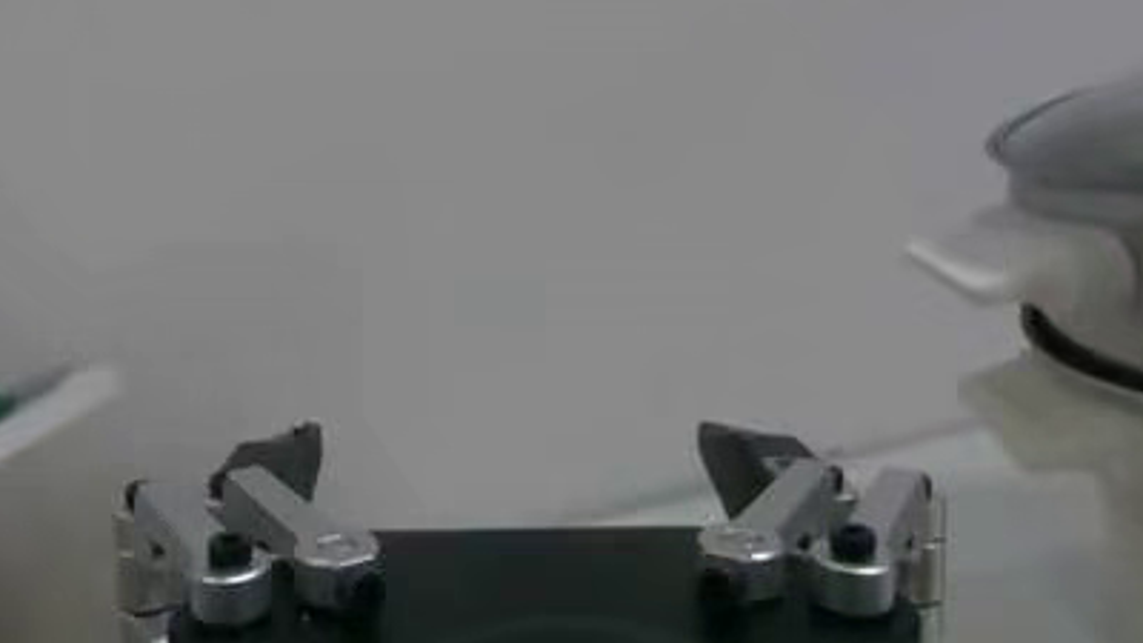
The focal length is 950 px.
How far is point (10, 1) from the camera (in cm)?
70.2
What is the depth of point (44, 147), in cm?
71.2
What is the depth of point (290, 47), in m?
0.669
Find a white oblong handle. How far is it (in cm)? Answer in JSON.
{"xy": [1055, 264], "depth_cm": 29.2}
